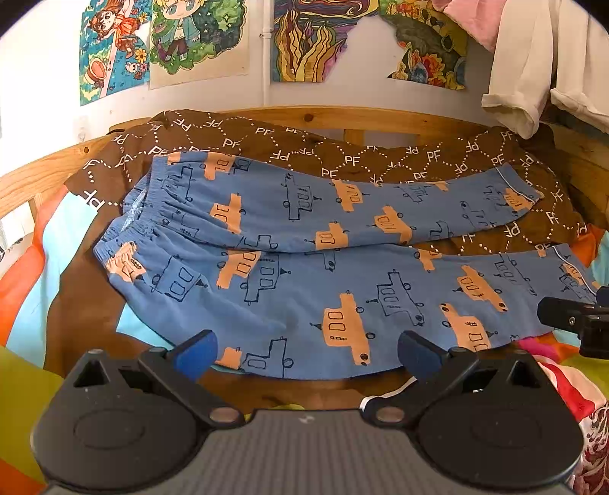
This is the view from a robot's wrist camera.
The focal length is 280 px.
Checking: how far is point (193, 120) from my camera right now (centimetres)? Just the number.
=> 47.4
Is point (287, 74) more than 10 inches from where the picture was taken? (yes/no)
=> Yes.
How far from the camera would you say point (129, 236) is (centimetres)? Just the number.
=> 31.7
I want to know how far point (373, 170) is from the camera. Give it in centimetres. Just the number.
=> 59.3
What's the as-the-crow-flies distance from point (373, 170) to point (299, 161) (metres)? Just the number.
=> 0.170
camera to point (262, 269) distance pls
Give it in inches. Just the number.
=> 14.9
